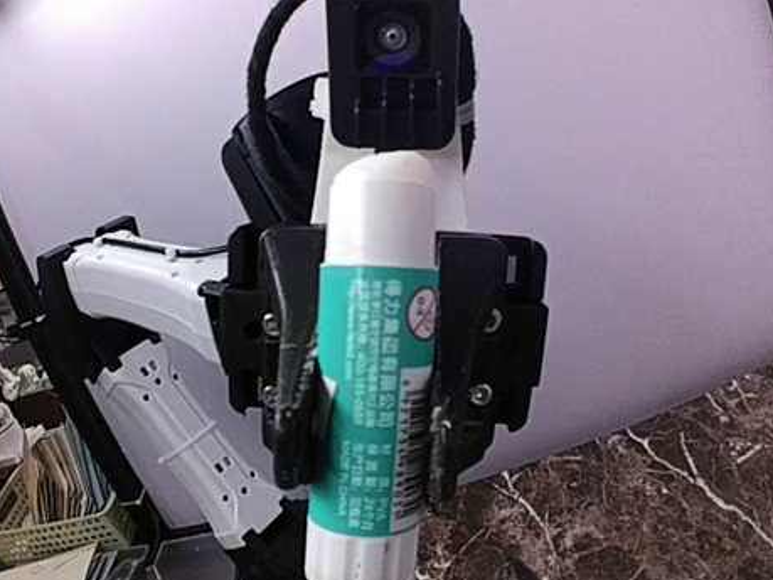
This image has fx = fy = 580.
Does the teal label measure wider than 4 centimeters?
No
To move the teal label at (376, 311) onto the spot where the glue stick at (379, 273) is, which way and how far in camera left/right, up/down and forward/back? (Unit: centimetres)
0.1 centimeters right; 0.7 centimeters up; 0.0 centimeters back
